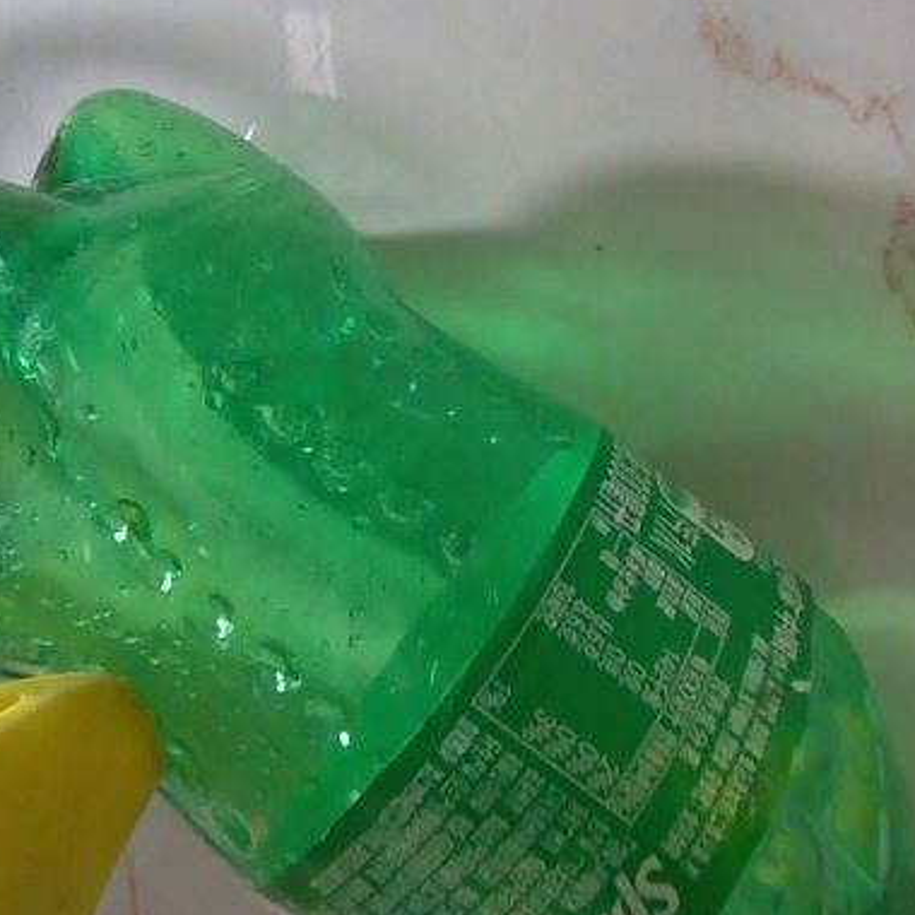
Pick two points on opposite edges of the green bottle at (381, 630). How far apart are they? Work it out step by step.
Actual size ≈ 4.9 cm
Endpoints: (227, 855), (544, 395)
Size in pixels = √((544 − 227)² + (855 − 395)²) = 559 px
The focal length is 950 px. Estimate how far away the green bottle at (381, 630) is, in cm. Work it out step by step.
Distance from the camera = focal length × actual size / size in pixels = 950 × 4.9 / 559 = 8.3 cm
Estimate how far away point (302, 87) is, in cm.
12.4
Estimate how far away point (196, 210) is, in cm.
8.5
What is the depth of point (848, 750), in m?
0.088
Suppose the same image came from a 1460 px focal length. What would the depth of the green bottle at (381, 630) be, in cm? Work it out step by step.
Distance from the camera = focal length × actual size / size in pixels = 1460 × 4.9 / 559 = 12.8 cm
